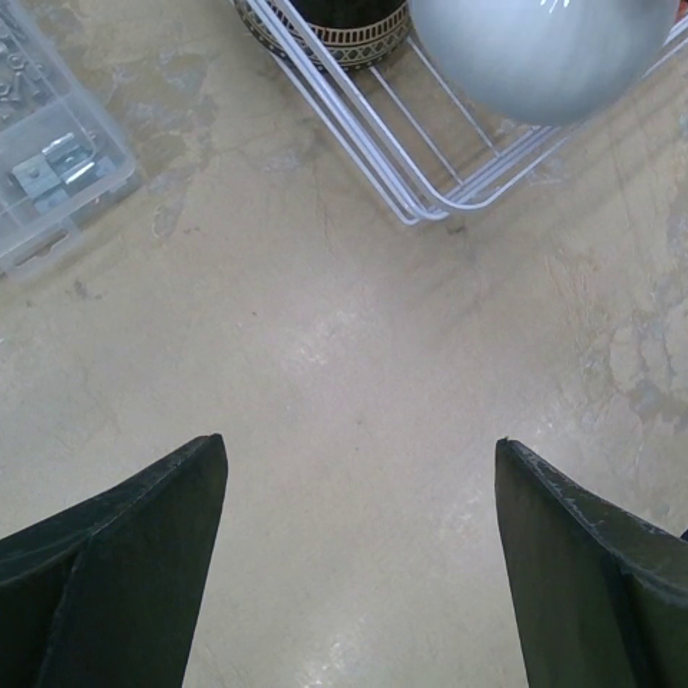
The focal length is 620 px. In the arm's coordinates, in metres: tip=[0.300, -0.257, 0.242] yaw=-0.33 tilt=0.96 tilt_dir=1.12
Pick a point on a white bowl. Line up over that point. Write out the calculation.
White bowl: pixel (543, 58)
Spot straight below the gripper: (308, 429)
Error right in the picture ≈ 0.083 m
Error up in the picture ≈ 0.150 m
Picture right, in the arm's axes = (cos(yaw), sin(yaw)) = (cos(-0.33), sin(-0.33)) = (0.946, -0.324)
Picture up, in the arm's axes = (-sin(yaw), cos(yaw)) = (0.324, 0.946)
Move = error right · picture right + error up · picture up = 0.083 · (0.946, -0.324) + 0.150 · (0.324, 0.946) = (0.127, 0.115) m
New position = tip + move = (0.300, -0.257) + (0.127, 0.115) = (0.427, -0.142) m
Distance to move = √(0.127² + 0.115²) = 0.171 m
Lined up before the move (within 0.02 m)? 0.171 ≥ 0.02, so no
